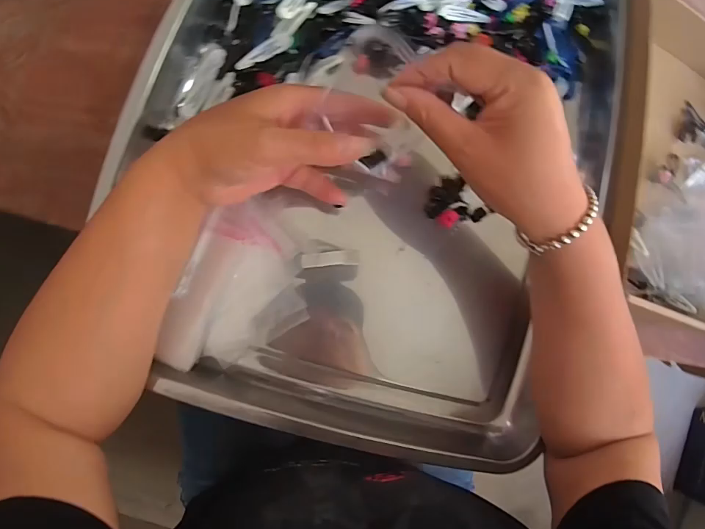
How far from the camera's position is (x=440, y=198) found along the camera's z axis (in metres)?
0.351

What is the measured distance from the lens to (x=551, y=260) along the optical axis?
9.79 inches

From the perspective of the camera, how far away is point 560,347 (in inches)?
10.36

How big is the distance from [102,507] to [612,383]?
12.62 inches

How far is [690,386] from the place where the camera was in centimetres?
101.1

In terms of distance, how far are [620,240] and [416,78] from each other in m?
0.205

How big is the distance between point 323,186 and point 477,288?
182 mm

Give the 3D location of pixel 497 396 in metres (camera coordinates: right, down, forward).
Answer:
(0.126, 0.116, 0.368)

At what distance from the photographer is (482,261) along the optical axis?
397 millimetres

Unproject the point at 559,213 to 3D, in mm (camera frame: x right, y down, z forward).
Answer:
(106, -26, 215)

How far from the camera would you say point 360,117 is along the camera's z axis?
0.285 m

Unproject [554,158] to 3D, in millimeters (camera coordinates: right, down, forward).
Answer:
(101, -53, 206)

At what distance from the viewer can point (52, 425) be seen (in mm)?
221

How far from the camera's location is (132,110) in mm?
284

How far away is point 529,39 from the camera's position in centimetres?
34.3
